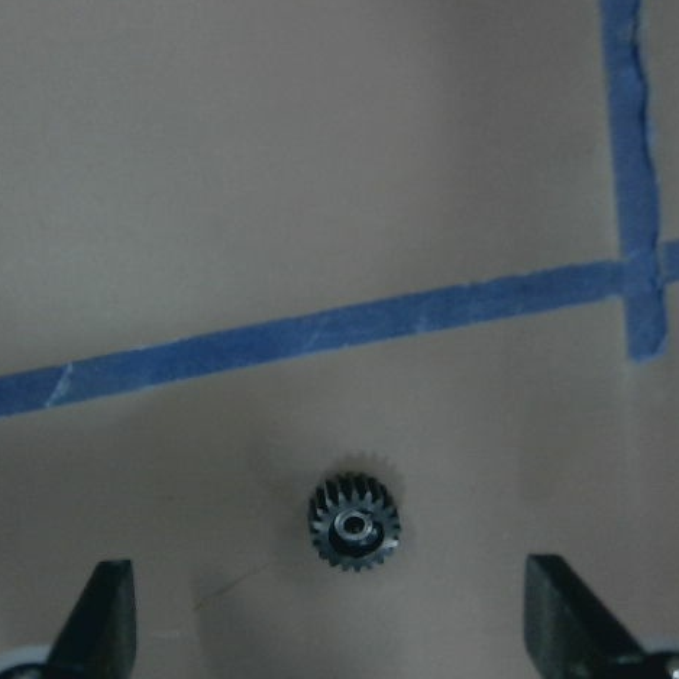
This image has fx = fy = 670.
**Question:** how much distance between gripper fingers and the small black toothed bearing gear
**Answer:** 15 millimeters

